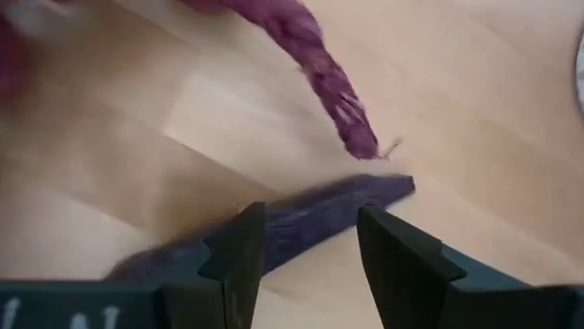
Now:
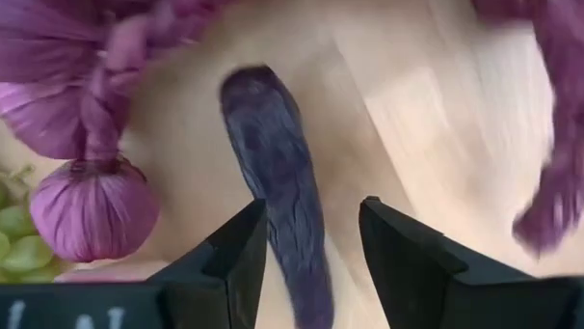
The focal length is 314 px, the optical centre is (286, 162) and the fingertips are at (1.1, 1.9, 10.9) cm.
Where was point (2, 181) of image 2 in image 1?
out of view
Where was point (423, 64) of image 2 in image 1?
[188, 72]
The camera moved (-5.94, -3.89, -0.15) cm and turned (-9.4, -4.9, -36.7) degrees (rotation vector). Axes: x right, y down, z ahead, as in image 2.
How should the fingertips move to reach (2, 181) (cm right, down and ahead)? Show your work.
Same point in image 1: out of view, so can't triangulate
Estimated depth ≈ 16.3 cm
Right of the camera ≈ -14.9 cm
Down from the camera ≈ 1.0 cm
From the fingertips = (right, down, depth) - fingertips = (-14.9, 1.0, 16.3) - (1.1, 1.9, 10.9) = (-16.0, -0.9, 5.4) cm
Would closing now pinch that exact spot? no
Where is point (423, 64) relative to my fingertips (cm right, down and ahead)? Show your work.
Same point in image 1: (188, 72)
Lens distortion: small
Corrected for the turn = (188, 72) rotated by (9.4, 4.9, 36.7) degrees = (302, -18)
Disparity in x = 302 - 423 = -121 px
Pixels from centre = 302 - 286 = 16 px
Depth = (focal length · move right - pixels from centre · move ahead) / disparity = (314 · (-5.94) - 16 · (-0.15)) / (-121) = (-1865.16 - (-2.4)) / (-121) = -1862.76 / (-121) = 15.4 cm
Right of the camera = (x - centre x) · depth / focal length = (423 - 286) · 15.4 / 314 = 6.7 cm
Down from the camera = (y - centre y) · depth / focal length = (64 - 162) · 15.4 / 314 = -4.8 cm
From the fingertips = (right, down, depth) - fingertips = (6.7, -4.8, 15.4) - (1.1, 1.9, 10.9) = (5.6, -6.7, 4.5) cm
Would closing now pinch that exact spot? no
